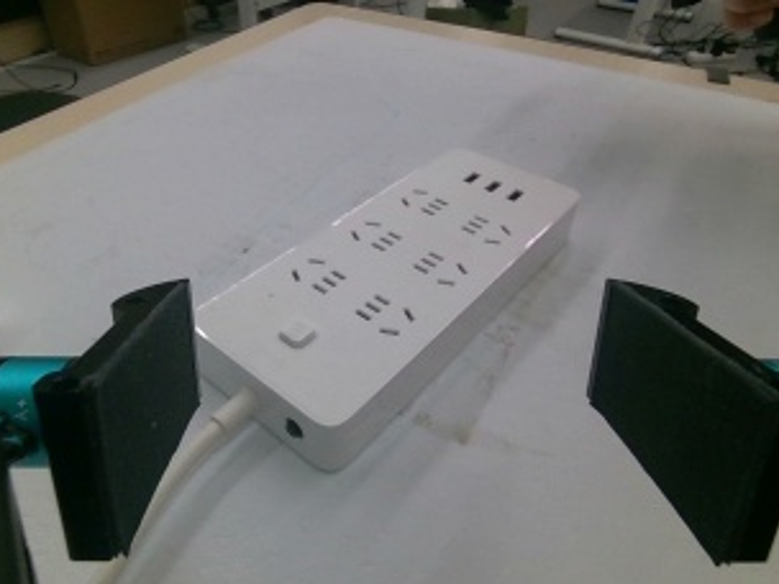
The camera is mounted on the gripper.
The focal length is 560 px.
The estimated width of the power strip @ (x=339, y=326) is 90 millimeters.
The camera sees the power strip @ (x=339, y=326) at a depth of 232 millimeters.
